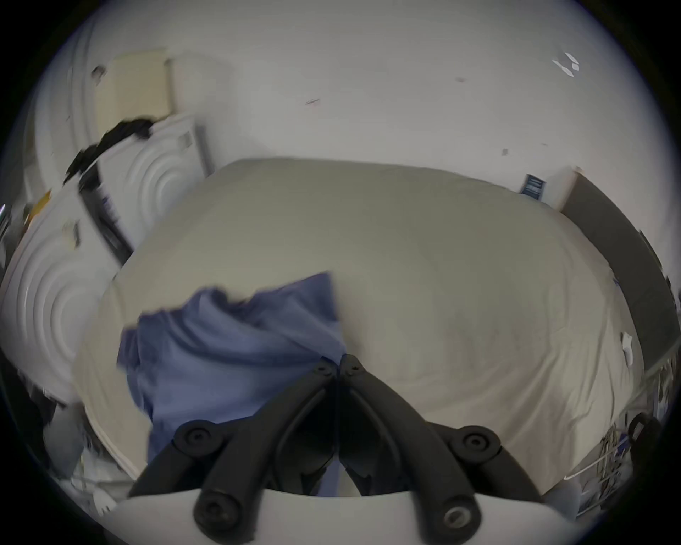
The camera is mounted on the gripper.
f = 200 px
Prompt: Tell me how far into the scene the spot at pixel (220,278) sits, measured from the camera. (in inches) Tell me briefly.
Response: Estimated at 13.7 in.

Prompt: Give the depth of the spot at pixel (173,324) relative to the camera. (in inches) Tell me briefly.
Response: 10.4 in from the camera.

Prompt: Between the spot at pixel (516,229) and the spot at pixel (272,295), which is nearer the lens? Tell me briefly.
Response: The spot at pixel (272,295) is in front.

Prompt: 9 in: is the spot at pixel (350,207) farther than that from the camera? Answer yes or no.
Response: yes

